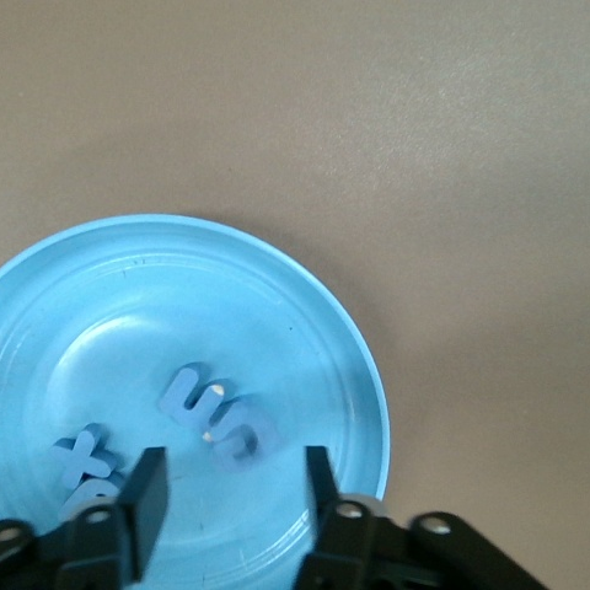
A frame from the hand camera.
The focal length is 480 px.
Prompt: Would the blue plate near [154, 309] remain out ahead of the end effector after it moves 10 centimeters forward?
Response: no

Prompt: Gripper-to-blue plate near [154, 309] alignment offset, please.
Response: 3.9 centimeters left, then 4.8 centimeters up

